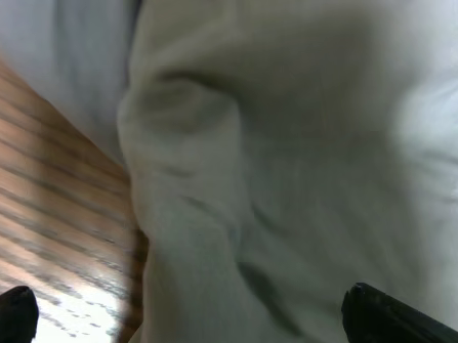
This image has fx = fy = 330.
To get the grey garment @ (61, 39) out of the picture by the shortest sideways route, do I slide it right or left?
left
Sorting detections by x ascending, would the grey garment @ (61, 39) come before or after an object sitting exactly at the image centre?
before
